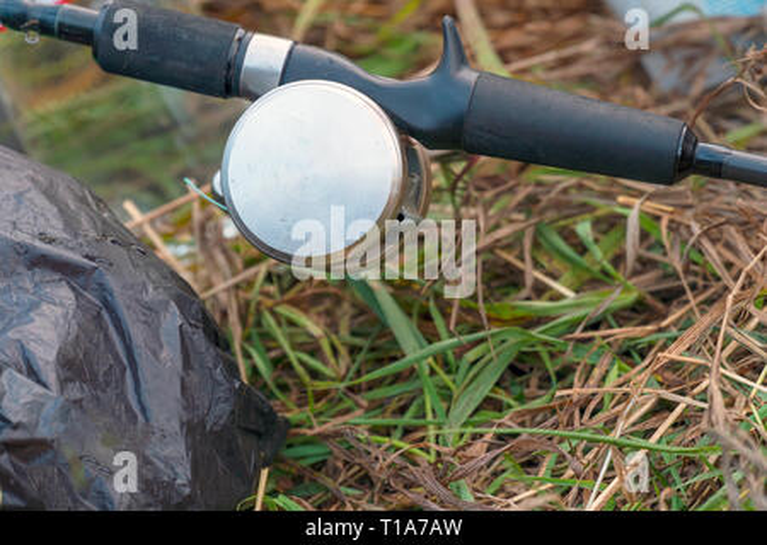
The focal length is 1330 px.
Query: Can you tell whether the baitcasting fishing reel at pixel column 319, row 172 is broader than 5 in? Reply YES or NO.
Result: NO
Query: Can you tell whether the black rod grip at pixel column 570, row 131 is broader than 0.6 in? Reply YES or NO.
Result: YES
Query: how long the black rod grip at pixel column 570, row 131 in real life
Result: That's around 3.2 in.
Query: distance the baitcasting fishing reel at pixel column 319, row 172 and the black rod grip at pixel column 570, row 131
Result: I'd say 3.8 in.
